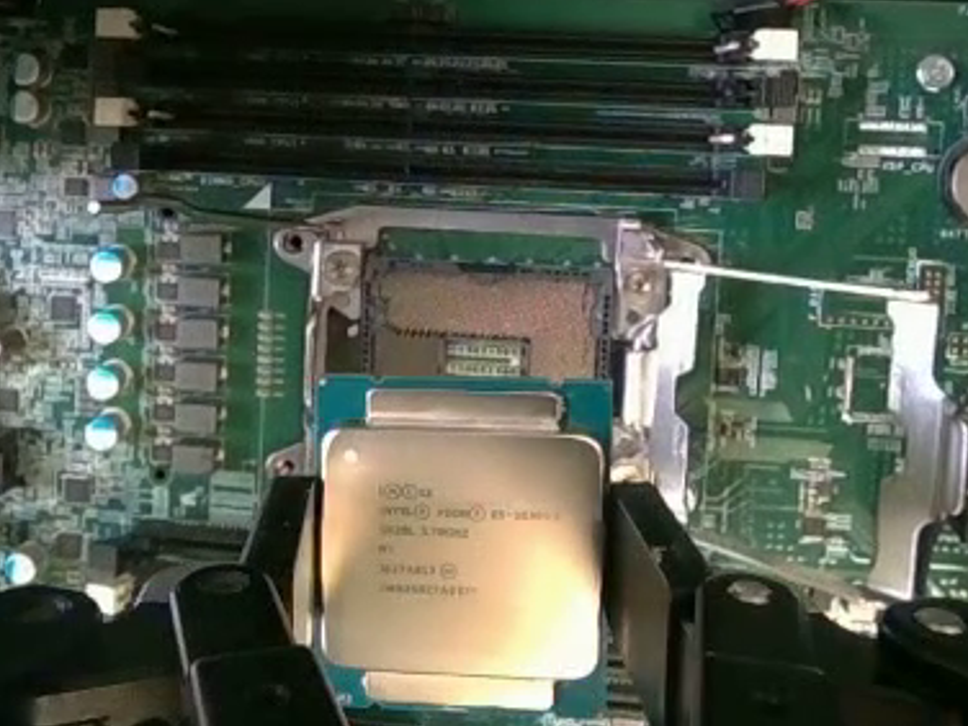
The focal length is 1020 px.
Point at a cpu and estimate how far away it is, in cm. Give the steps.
Pixel: (462, 539)
Edge pixels: (445, 707), (459, 386)
Span in pixels = sqrt((459 - 445)^2 + (707 - 386)^2) = 321 px
Actual span ≈ 4.4 cm
Distance = focal length * actual span / span in pixels = 1020 * 4.4 / 321 = 14.0 cm
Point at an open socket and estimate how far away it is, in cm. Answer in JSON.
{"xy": [464, 323], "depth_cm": 24.0}
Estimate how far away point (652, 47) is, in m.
0.23
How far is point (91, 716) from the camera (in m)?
0.10
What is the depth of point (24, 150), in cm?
25.8
